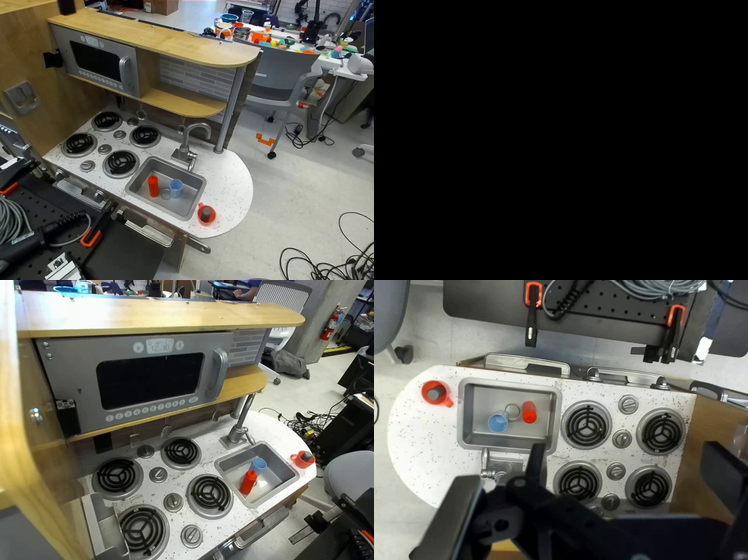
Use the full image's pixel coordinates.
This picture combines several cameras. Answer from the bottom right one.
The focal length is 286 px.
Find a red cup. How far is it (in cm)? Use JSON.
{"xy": [429, 384], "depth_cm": 63.6}
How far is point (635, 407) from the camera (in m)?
0.73
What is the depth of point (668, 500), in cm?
82.4
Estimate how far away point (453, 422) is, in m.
0.70
